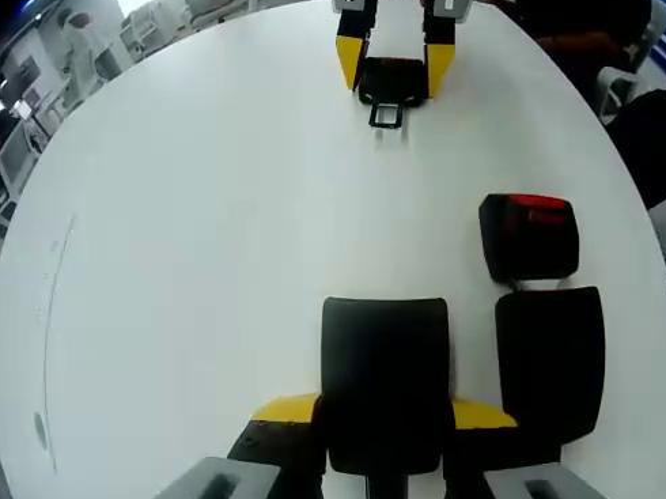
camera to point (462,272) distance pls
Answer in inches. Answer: around 5.2 in
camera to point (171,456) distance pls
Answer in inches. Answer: around 4.2 in
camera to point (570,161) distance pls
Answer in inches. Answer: around 6.0 in
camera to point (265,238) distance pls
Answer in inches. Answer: around 6.1 in
